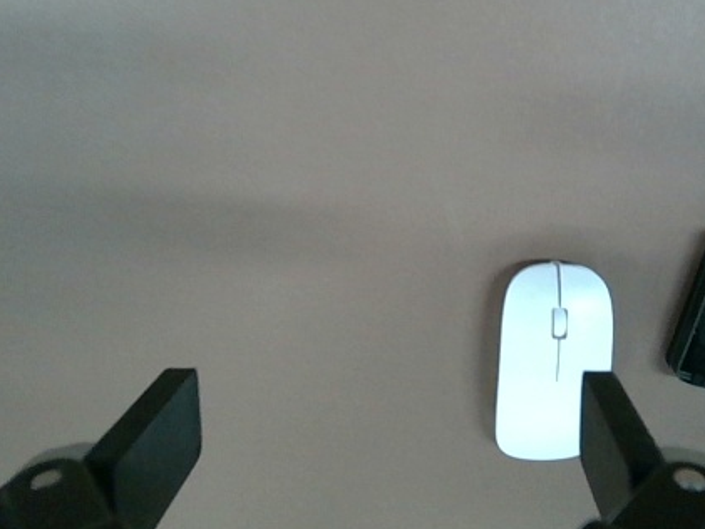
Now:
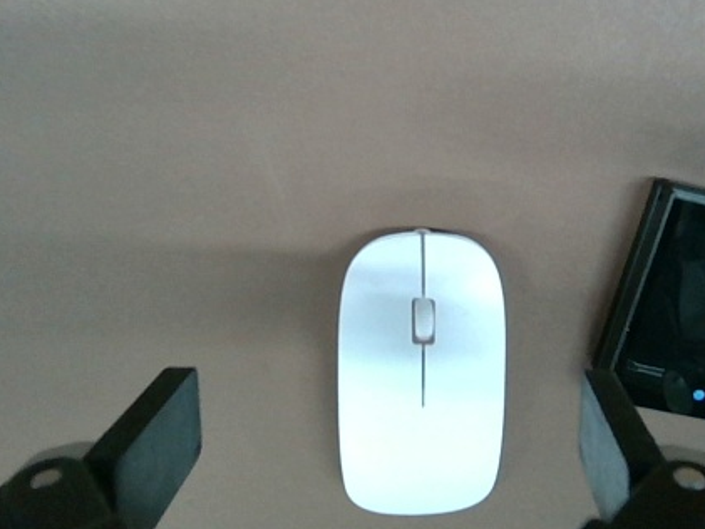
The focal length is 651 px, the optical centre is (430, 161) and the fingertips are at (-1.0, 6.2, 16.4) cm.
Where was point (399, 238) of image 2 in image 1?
[542, 267]
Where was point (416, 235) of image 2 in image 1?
[553, 265]
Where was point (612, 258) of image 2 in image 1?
[682, 283]
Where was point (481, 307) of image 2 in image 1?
[597, 317]
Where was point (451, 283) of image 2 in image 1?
[578, 300]
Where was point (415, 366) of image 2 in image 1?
[553, 354]
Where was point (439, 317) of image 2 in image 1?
[570, 321]
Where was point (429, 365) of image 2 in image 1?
[562, 354]
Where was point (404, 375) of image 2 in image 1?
[545, 361]
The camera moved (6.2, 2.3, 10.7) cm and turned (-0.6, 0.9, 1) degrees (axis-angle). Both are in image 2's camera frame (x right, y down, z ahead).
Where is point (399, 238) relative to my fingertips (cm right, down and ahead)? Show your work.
In image 1: (542, 267)
Lens distortion: small
Without the rotation = (542, 267) rotated by (0.6, -0.9, -1) degrees = (533, 258)
Parallax in x = 533 - 399 = 134 px
Pixels from centre = 533 - 430 = 103 px
Depth = (focal length * move right - pixels from centre * move ahead) / parallax = (651 * 6.2 - 103 * 10.7) / 134 = (4036.2 - 1102.1) / 134 = 2934.1 / 134 = 21.9 cm
Right of the camera = (x - centre x) * depth / focal length = (399 - 430) * 21.9 / 651 = -1.0 cm
Down from the camera = (y - centre y) * depth / focal length = (238 - 161) * 21.9 / 651 = 2.6 cm
From the fingertips = (right, down, depth) - fingertips = (-1.0, 2.6, 21.9) - (-1.0, 6.2, 16.4) = (0.0, -3.6, 5.5) cm
Between the fingers? no
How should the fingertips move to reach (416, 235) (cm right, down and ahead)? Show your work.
In image 1: (553, 265)
Lens distortion: small
Without the rotation = (553, 265) rotated by (0.6, -0.9, -1) degrees = (544, 256)
Parallax in x = 544 - 416 = 128 px
Pixels from centre = 544 - 430 = 114 px
Depth = (focal length * move right - pixels from centre * move ahead) / parallax = (651 * 6.2 - 114 * 10.7) / 128 = (4036.2 - 1219.8) / 128 = 2816.4 / 128 = 22.0 cm
Right of the camera = (x - centre x) * depth / focal length = (416 - 430) * 22.0 / 651 = -0.5 cm
Down from the camera = (y - centre y) * depth / focal length = (235 - 161) * 22.0 / 651 = 2.5 cm
From the fingertips = (right, down, depth) - fingertips = (-0.5, 2.5, 22.0) - (-1.0, 6.2, 16.4) = (0.5, -3.7, 5.6) cm
Between the fingers? no
